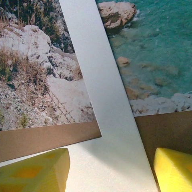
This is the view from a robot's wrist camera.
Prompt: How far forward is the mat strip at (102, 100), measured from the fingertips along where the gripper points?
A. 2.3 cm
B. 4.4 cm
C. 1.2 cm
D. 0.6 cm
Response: A

